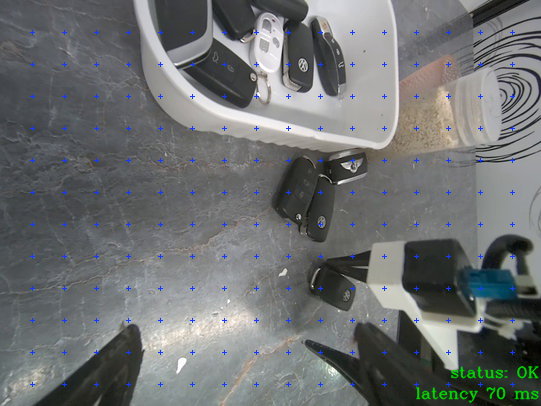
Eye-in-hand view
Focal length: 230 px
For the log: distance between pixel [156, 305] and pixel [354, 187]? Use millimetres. 262 millimeters.
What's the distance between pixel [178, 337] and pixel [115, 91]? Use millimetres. 175 millimeters.
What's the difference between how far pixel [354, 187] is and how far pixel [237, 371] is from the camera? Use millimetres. 111 millimeters.
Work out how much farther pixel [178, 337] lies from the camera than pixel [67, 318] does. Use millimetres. 41 millimeters.
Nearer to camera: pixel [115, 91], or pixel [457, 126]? Pixel [115, 91].
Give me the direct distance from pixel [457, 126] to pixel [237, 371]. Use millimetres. 300 millimeters.
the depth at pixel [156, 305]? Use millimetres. 160 millimeters.
